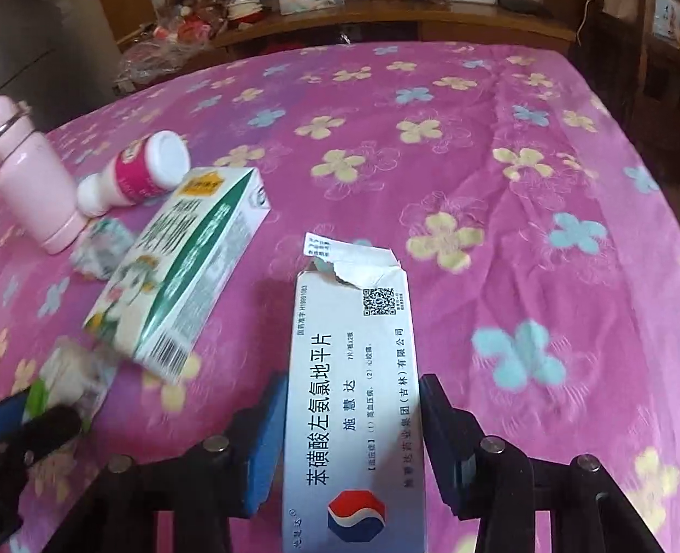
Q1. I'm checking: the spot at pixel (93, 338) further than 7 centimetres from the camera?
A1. Yes

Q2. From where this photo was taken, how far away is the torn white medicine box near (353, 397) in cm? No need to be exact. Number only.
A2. 10

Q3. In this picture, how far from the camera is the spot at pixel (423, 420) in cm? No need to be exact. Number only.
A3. 10

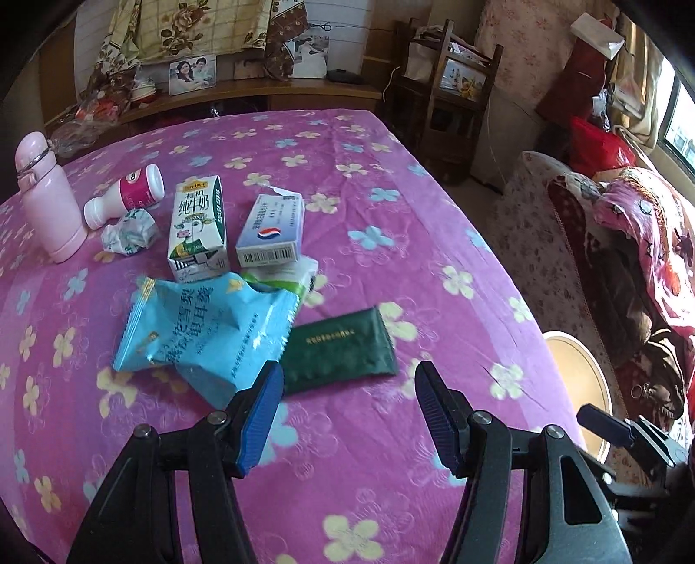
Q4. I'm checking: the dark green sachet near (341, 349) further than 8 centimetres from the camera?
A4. Yes

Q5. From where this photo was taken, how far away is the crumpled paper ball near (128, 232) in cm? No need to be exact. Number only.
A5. 19

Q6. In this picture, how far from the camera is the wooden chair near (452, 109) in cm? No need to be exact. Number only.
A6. 104

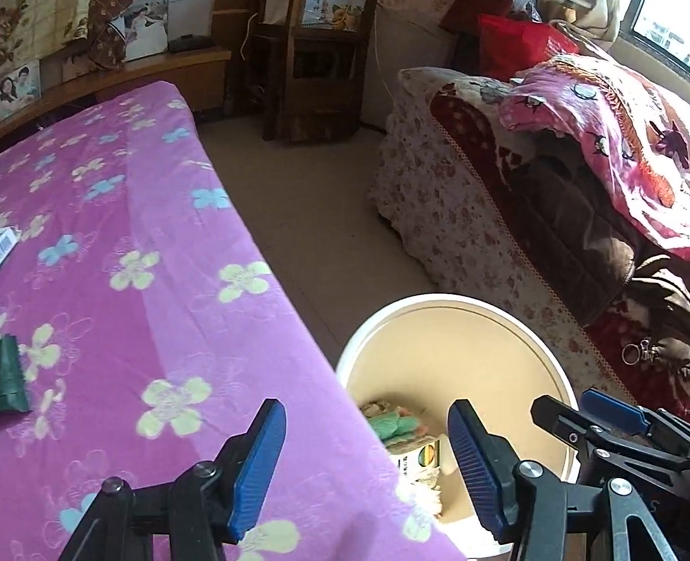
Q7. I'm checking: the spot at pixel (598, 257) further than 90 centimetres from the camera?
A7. No

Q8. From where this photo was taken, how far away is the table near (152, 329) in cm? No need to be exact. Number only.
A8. 17

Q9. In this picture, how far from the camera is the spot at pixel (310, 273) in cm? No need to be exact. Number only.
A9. 83

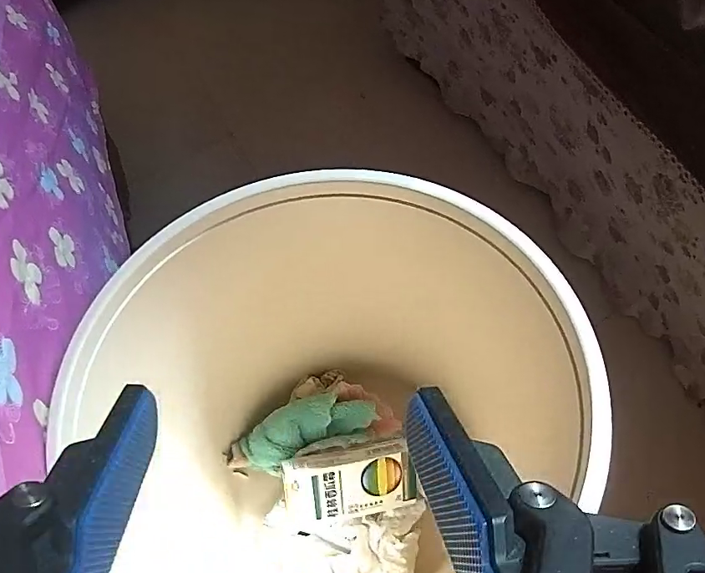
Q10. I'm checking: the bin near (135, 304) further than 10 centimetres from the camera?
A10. Yes

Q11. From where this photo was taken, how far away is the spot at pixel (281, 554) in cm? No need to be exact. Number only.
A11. 37

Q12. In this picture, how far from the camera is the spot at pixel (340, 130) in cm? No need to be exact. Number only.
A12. 81

